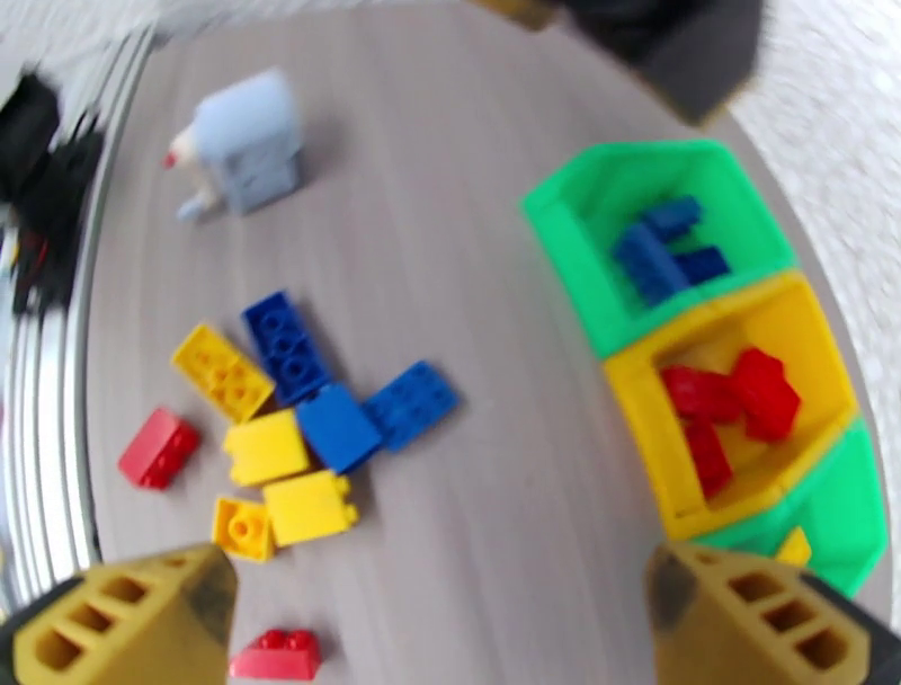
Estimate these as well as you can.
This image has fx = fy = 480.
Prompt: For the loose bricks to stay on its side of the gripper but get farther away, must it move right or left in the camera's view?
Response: left

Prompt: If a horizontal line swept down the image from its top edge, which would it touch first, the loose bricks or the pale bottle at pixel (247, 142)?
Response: the pale bottle

